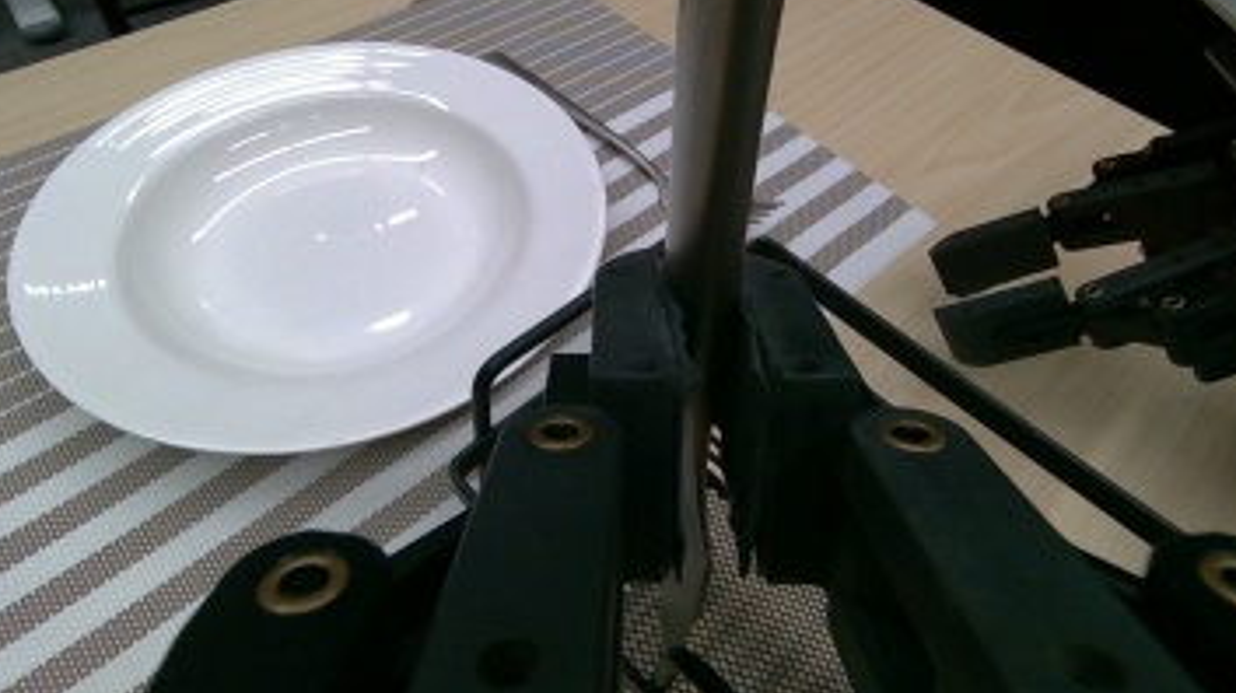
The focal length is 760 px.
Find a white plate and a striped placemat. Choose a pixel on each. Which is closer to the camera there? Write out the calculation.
White plate: pixel (316, 225), depth ≈ 31.5 cm
Striped placemat: pixel (71, 526), depth ≈ 23.7 cm
Comparison: 23.7 < 31.5
Closer to the camera: striped placemat
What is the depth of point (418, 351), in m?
0.269
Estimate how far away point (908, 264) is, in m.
0.339
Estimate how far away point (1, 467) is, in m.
0.247
